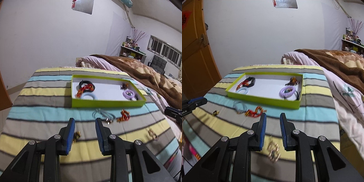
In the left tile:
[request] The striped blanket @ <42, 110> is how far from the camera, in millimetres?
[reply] 206 millimetres
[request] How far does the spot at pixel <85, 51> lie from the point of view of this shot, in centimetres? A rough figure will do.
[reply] 151 centimetres
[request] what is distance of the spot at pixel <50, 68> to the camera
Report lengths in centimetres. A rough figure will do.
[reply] 44 centimetres
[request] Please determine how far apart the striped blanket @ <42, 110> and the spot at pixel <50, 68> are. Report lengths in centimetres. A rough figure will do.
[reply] 31 centimetres
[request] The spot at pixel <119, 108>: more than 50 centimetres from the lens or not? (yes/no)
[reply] No
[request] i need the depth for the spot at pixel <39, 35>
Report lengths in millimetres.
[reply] 811 millimetres
